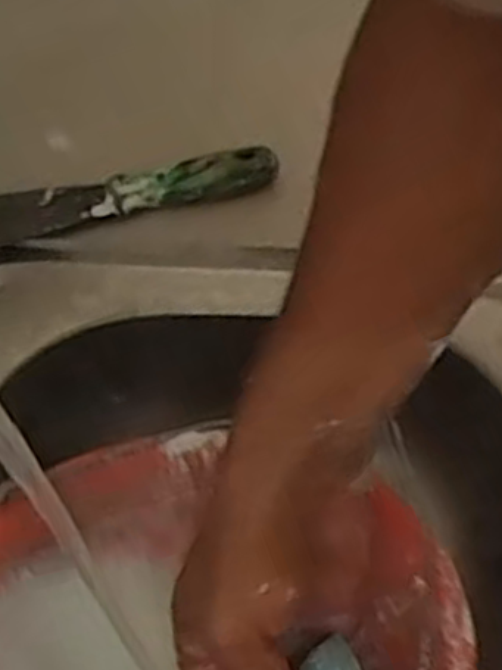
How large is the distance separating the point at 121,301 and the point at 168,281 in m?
0.031

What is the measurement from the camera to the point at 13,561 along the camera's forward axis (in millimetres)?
493

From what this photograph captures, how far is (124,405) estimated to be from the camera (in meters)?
0.662

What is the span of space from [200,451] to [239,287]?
0.464ft

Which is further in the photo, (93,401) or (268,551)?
(93,401)

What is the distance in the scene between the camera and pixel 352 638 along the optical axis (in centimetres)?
45.7

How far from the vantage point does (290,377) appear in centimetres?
40.6

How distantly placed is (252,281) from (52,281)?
0.401 ft

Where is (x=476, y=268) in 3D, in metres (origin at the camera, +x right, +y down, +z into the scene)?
(0.095, -0.028, 0.415)

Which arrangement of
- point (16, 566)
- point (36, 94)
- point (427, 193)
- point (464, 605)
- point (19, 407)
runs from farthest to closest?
point (36, 94), point (19, 407), point (16, 566), point (464, 605), point (427, 193)

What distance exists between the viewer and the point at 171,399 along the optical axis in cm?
67.2

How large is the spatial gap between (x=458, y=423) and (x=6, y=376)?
0.877ft

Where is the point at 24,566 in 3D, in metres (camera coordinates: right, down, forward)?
(-0.114, 0.117, 0.501)

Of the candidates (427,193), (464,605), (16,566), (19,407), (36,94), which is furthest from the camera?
(36,94)

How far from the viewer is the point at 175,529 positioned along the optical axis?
0.541 metres

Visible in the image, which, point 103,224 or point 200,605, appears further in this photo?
point 103,224

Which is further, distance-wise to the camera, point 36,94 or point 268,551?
point 36,94

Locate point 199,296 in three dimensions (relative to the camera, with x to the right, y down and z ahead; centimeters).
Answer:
(-3.1, -2.3, 62.3)

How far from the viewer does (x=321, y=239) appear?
40.2 centimetres

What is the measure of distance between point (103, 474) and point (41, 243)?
7.28 inches

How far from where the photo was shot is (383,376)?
1.378 ft

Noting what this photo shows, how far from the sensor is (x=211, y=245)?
0.631 meters

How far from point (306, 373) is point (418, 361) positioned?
0.053 meters
